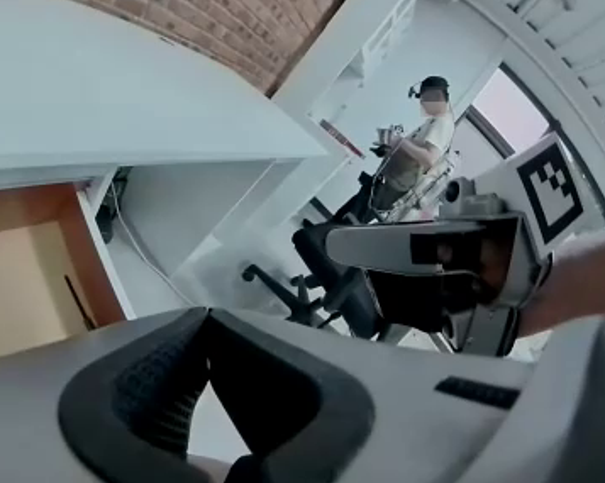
Range to the screwdriver at (73, 292)?
270 millimeters
Are the camera and pixel (410, 7) separated by more than 900 millimeters?
Yep
Tell me if pixel (216, 266) is nearer to the camera than 620 millimeters.
Nope
